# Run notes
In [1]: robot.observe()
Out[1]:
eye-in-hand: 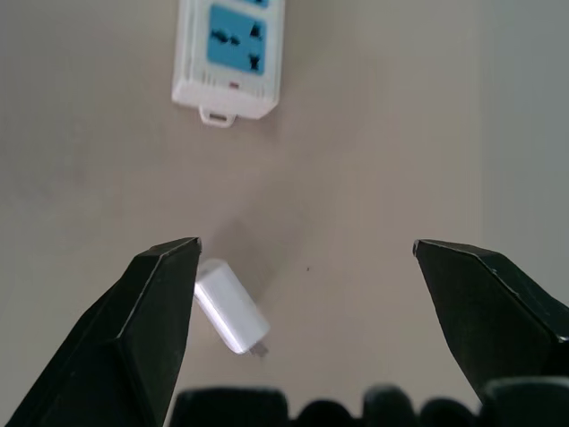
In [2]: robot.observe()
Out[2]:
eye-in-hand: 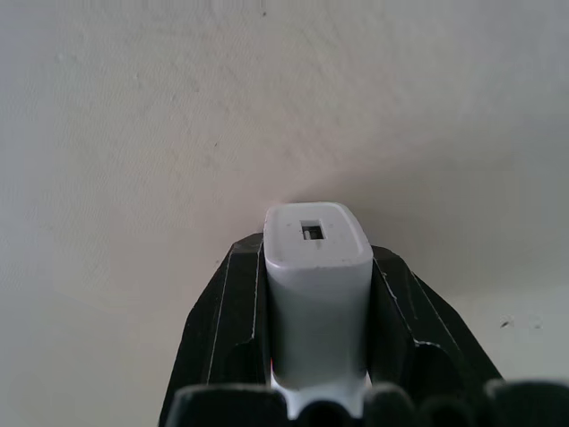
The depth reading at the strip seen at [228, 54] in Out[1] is 7 in.
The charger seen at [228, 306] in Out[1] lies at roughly 7 in from the camera.
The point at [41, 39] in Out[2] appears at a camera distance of 3 in.
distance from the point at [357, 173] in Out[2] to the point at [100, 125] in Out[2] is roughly 3 in
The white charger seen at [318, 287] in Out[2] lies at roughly 3 in from the camera.
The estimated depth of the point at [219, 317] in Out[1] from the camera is 7 in.
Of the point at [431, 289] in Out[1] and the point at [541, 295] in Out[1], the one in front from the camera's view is the point at [541, 295] in Out[1].
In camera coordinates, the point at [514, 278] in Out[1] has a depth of 3 in.
